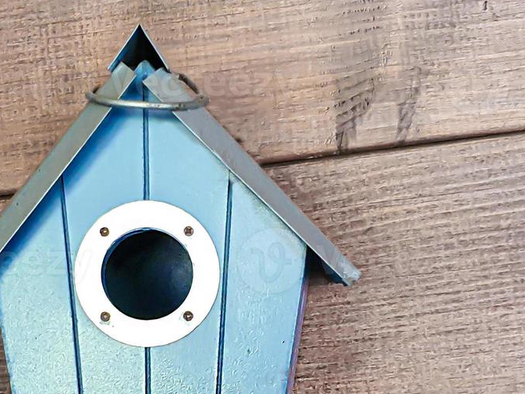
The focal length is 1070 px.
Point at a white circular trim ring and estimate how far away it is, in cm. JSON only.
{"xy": [115, 233], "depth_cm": 40.6}
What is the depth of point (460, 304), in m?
0.521
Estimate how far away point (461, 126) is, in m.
0.525
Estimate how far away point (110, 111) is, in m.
0.405
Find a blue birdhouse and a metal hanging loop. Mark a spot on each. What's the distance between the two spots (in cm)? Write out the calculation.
Blue birdhouse: at (152, 374), depth ≈ 40.7 cm
Metal hanging loop: at (150, 104), depth ≈ 39.8 cm
Gap across the image ≈ 10.0 cm
Depth gap = 40.7 - 39.8 = 0.9 cm
Distance = sqrt(gap across the image^2 + depth gap^2) = sqrt(10.0^2 + 0.9^2) = 10.0 cm
